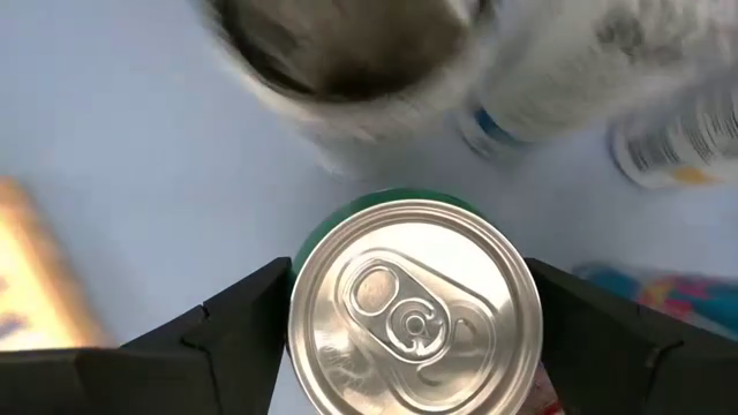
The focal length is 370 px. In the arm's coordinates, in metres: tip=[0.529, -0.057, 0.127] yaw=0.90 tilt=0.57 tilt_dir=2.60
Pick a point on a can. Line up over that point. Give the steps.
Can: pixel (416, 324)
Spot straight below the gripper: (407, 275)
Offset right in the picture ≈ 0.002 m
Offset up in the picture ≈ -0.012 m
Picture right, in the arm's axes = (cos(yaw), sin(yaw)) = (cos(0.90), sin(0.90)) = (0.622, 0.783)
Picture up, in the arm's axes = (-sin(yaw), cos(yaw)) = (-0.783, 0.622)
Move = offset right × picture right + offset up × picture up = 0.002 × (0.622, 0.783) + (-0.012) × (-0.783, 0.622) = (0.011, -0.006) m
Target = tip + move = (0.529, -0.057) + (0.011, -0.006) = (0.540, -0.063) m
Length of the move = √(0.011² + (-0.006)²) = 0.013 m
Lined up to begin with (within 0.02 m)? 0.013 < 0.02, so yes
